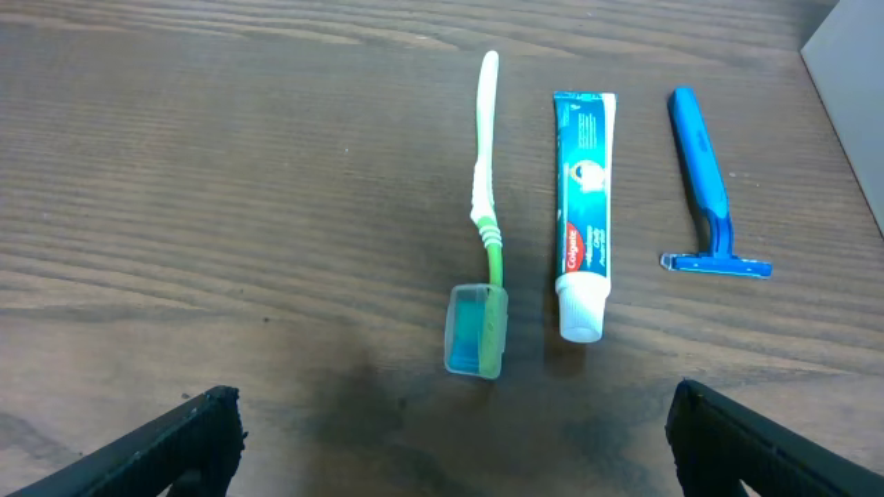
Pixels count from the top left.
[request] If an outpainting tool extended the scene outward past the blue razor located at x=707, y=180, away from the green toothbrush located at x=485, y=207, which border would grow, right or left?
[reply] right
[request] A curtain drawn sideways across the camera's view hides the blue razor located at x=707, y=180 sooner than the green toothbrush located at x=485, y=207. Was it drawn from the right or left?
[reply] right
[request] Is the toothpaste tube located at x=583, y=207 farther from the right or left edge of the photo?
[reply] left
